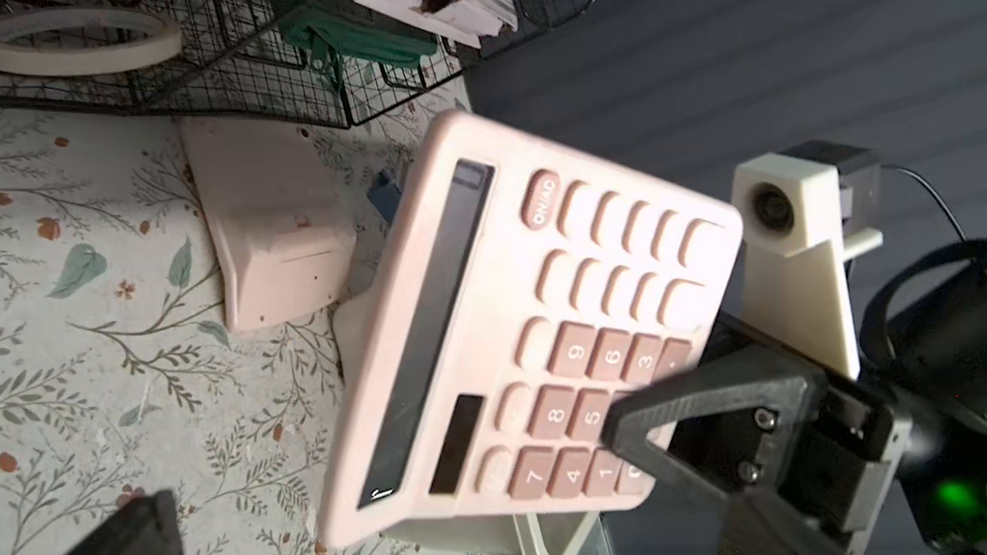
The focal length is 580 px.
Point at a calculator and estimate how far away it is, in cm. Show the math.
Position in the image: (554, 270)
Opposite edges: (463, 515), (589, 155)
Span in pixels = √((589 - 463)² + (515 - 155)²) = 381 px
Actual span ≈ 11.3 cm
Distance = focal length · actual span / span in pixels = 580 · 11.3 / 381 = 17.2 cm
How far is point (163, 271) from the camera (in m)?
0.34
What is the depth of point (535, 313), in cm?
17.5
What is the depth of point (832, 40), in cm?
66.4
